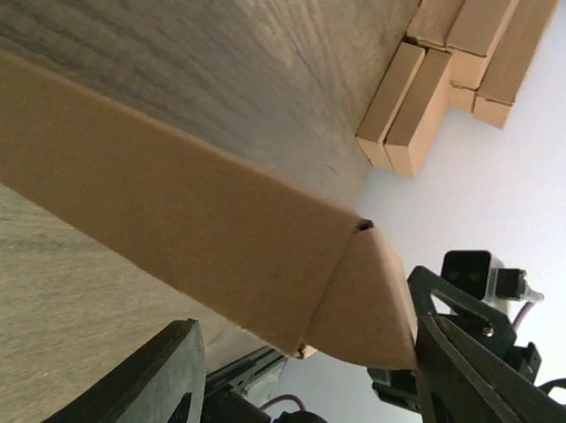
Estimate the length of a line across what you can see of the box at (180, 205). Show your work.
Physical span ≈ 3.1 cm
Opposite edges: (149, 272), (209, 145)
Span in the image = √((209 - 149)² + (272 - 145)²) = 140 px
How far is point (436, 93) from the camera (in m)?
0.56
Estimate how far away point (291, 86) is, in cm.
33.6
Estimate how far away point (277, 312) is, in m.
0.09
